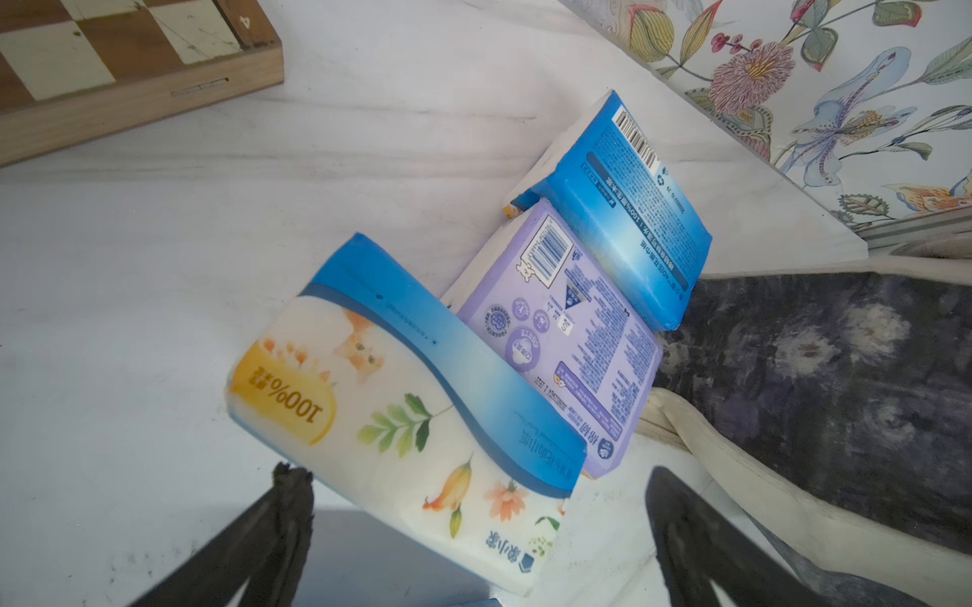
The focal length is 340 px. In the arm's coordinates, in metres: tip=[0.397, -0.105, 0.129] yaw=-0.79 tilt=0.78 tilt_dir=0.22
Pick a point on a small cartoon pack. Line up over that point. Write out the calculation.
Small cartoon pack: at (410, 421)
Where the gripper would land: (444, 461)
Offset right in the image ≈ -0.011 m
Offset up in the image ≈ 0.014 m
Image right, in the arm's axes = (cos(yaw), sin(yaw)) = (cos(-0.79), sin(-0.79)) = (0.704, -0.710)
Image up, in the arm's axes = (-sin(yaw), cos(yaw)) = (0.710, 0.704)
Move = offset right × image right + offset up × image up = -0.011 × (0.704, -0.710) + 0.014 × (0.710, 0.704) = (0.002, 0.018) m
Goal = tip + move = (0.397, -0.105) + (0.002, 0.018) = (0.399, -0.087) m
Distance to move = √(0.002² + 0.018²) = 0.018 m
Already lined up (within 0.02 m)? 0.018 < 0.02, so yes
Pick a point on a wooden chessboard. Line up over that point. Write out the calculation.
Wooden chessboard: at (132, 69)
Where the gripper would land: (444, 461)
Offset right in the image ≈ -0.118 m
Offset up in the image ≈ 0.147 m
Image right, in the arm's axes = (cos(yaw), sin(yaw)) = (cos(-0.79), sin(-0.79)) = (0.704, -0.710)
Image up, in the arm's axes = (-sin(yaw), cos(yaw)) = (0.710, 0.704)
Move = offset right × image right + offset up × image up = -0.118 × (0.704, -0.710) + 0.147 × (0.710, 0.704) = (0.021, 0.187) m
Goal = tip + move = (0.397, -0.105) + (0.021, 0.187) = (0.418, 0.082) m
Distance to move = √(0.021² + 0.187²) = 0.188 m
Already lined up (within 0.02 m)? 0.188 ≥ 0.02, so no
